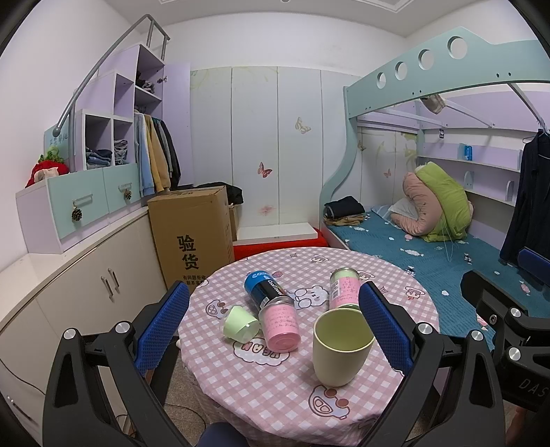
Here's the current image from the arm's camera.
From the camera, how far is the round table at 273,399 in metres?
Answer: 0.219 m
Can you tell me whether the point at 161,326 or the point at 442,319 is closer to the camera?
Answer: the point at 161,326
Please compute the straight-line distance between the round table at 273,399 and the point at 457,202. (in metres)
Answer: 1.665 m
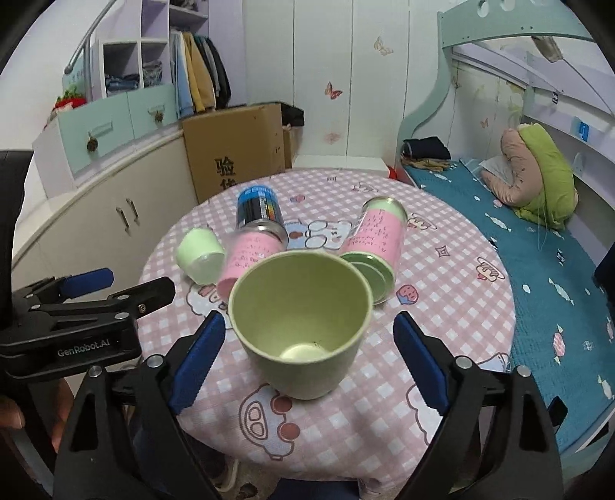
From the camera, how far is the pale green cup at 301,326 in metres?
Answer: 0.178 m
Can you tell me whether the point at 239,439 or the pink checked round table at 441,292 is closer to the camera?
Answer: the point at 239,439
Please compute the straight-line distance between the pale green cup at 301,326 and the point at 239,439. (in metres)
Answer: 0.109 m
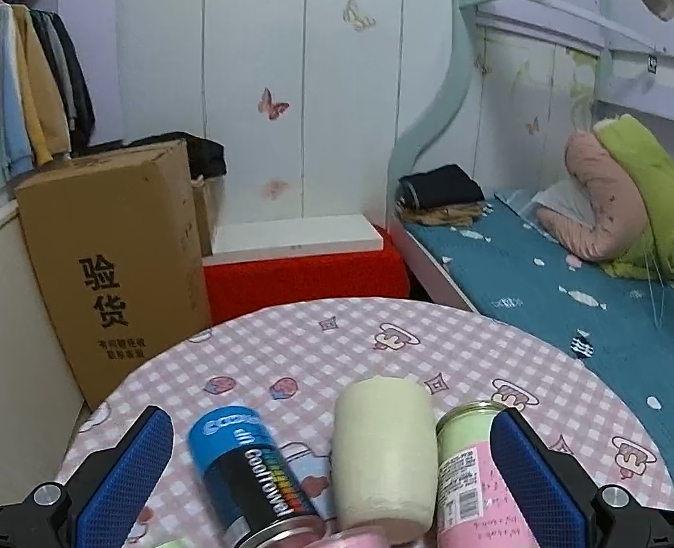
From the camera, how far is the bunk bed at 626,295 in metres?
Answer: 1.078 m
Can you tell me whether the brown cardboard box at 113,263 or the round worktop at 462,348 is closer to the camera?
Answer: the round worktop
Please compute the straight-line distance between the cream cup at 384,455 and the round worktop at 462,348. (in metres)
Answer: 0.233 m
